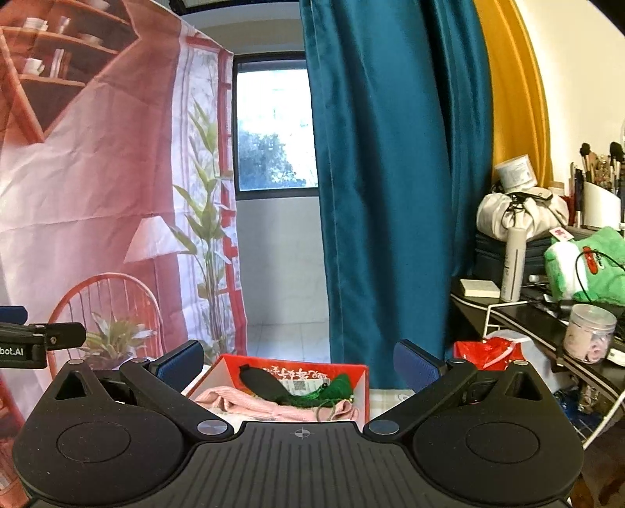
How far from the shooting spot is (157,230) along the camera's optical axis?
801 millimetres

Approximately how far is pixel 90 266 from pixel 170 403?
2.291ft

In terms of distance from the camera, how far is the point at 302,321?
2343mm

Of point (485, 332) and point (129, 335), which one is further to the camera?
point (129, 335)

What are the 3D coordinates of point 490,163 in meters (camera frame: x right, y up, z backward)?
(0.521, 0.299, -0.627)

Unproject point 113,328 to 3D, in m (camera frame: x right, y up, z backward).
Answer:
(-0.488, -0.145, -0.651)

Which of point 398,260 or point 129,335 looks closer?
point 398,260

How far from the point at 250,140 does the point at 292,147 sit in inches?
13.53

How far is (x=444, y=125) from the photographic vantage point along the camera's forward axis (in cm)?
51.7

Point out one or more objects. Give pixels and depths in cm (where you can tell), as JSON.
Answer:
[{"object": "pink cloth", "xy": [254, 405], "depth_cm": 43.8}, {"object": "green tassel", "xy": [332, 387], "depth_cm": 51.6}, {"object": "green plush", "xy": [586, 266]}, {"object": "cluttered dark shelf", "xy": [547, 321], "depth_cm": 38.3}, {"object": "box", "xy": [361, 387], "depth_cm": 49.6}]

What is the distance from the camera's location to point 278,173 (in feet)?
7.266

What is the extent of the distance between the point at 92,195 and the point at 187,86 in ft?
1.837

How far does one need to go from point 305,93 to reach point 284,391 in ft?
7.612

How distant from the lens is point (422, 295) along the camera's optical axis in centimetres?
56.6

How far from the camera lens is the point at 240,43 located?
5.953 ft

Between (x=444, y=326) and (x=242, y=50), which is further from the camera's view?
(x=242, y=50)

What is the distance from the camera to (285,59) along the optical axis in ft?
6.584

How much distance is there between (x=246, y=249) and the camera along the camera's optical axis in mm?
2235
